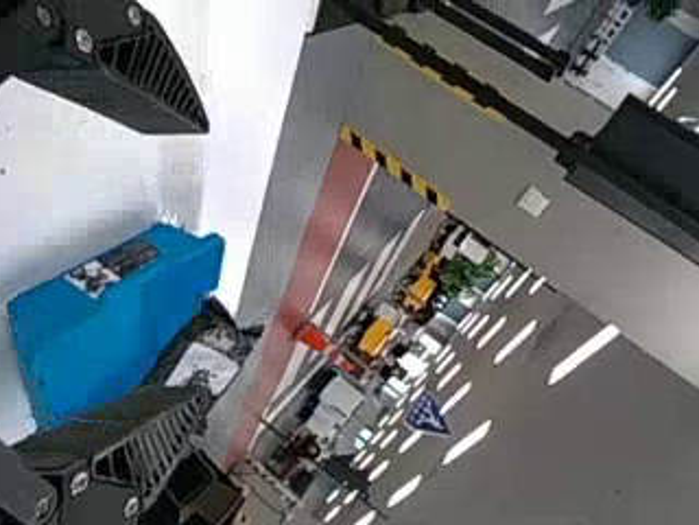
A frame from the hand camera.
How far does the point at [586, 375] lie from the point of view of this shot (metres)? Number only.
4.30

Need the closer of the point at [501, 484] and the point at [536, 156] to the camera.
point at [536, 156]

From this vantage point, how far off is the point at [411, 416] (metres)? Number only.
4.75

If you stretched a string from the point at [586, 375] straight to the point at [232, 55], how long would it be (metres)? Number only.
4.64

How much extra depth does the point at [599, 222] have over the point at [232, 55] (metres)? Number only.
1.75

Taking 4.7 metres as the threshold, is the point at [416, 79] beyond it from the camera?
no

Estimate the real-world distance between the point at [536, 156] and the point at [416, 79]. (in metres) Number only.
0.73

